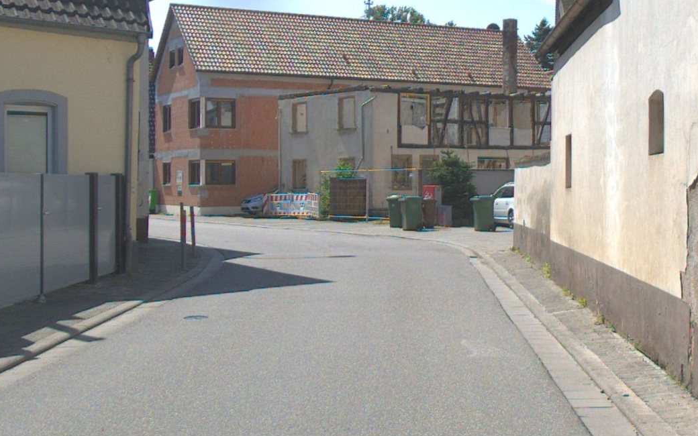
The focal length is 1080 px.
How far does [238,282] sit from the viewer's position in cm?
1709

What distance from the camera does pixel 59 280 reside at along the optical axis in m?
15.2

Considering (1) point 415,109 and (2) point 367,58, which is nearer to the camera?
(1) point 415,109

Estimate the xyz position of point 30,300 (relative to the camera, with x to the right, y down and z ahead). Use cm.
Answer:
(-413, 102, 1452)

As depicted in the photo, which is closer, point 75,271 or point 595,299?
point 595,299

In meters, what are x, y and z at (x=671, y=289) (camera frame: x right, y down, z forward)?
(2.48, 0.52, 8.19)

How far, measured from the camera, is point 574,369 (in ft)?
29.3

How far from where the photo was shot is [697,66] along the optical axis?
24.1 ft

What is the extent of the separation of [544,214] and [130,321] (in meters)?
8.89

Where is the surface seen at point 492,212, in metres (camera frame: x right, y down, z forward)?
(4.59, -0.17, 34.44)

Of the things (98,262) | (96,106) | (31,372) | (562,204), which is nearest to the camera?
(31,372)

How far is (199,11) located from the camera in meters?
58.3

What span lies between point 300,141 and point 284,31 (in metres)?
10.9

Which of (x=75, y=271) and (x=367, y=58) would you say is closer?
(x=75, y=271)

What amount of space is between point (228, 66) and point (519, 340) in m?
46.2

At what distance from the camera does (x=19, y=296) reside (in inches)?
532

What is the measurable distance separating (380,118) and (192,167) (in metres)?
14.5

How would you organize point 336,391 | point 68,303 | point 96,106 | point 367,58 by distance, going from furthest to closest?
1. point 367,58
2. point 96,106
3. point 68,303
4. point 336,391

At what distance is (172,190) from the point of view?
5945 centimetres

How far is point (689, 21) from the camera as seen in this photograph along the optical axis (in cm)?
752

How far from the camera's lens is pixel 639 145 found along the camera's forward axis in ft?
31.4

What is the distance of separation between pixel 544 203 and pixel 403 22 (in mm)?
46071

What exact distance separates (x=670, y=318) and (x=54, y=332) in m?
6.53
